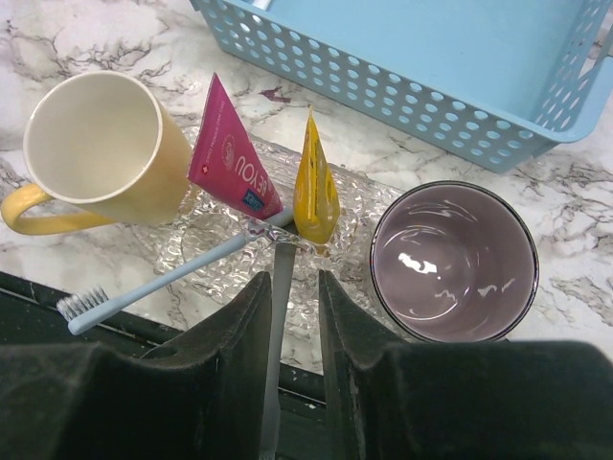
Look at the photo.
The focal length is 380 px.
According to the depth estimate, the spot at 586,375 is three centimetres from the camera.
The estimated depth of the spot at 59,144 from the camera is twenty-three centimetres.
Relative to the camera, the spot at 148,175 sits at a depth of twenty-one centimetres.
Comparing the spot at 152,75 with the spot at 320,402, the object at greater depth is the spot at 152,75.
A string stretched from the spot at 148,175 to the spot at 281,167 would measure twelve centimetres.
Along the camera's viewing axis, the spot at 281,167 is thirty-one centimetres out.
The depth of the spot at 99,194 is twenty-five centimetres.
